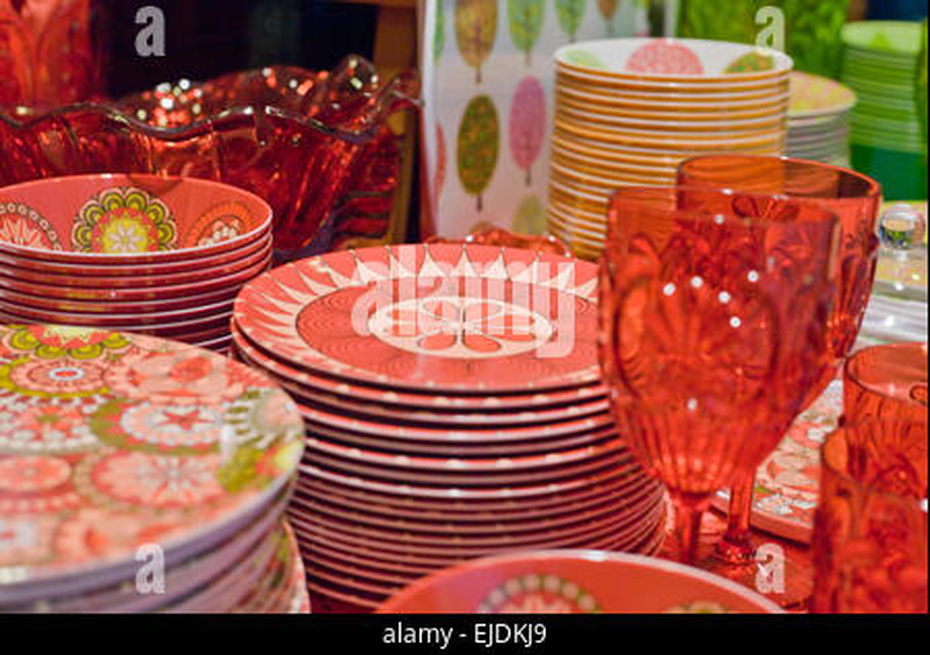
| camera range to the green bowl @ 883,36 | 189.4 cm |
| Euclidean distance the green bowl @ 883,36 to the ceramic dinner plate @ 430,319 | 117.2 cm |
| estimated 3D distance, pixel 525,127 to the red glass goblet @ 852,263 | 59.8 cm |
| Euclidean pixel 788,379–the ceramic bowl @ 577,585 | 13.2 cm |
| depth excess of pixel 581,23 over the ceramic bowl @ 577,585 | 74.7 cm |
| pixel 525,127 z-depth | 139.4 cm |
